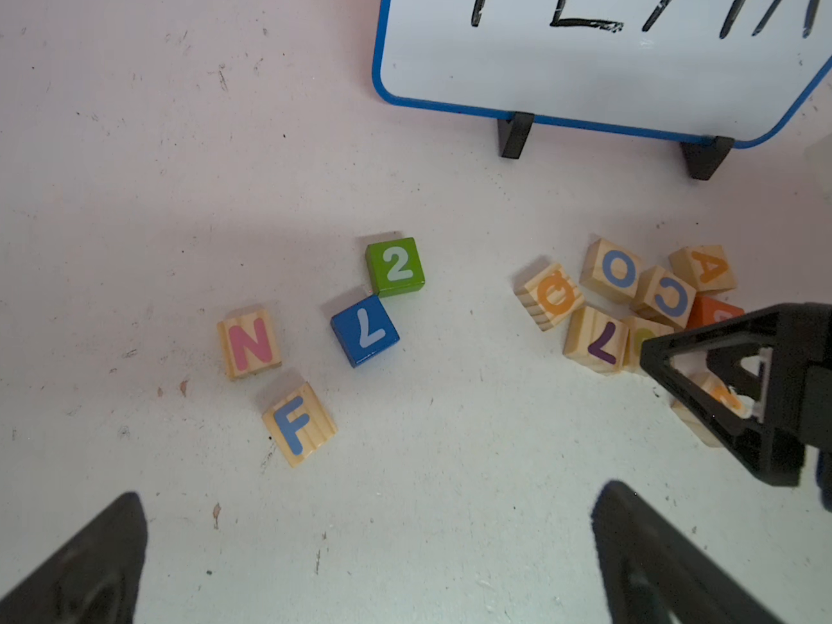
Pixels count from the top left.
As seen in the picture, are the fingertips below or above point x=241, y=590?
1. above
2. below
1.
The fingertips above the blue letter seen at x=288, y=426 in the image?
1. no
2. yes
1.
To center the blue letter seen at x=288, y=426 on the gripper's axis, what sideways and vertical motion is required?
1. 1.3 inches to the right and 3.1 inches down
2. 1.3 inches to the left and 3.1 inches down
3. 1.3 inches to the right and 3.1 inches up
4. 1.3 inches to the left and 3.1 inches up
2.
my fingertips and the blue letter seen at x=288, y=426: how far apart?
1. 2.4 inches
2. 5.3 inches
2.
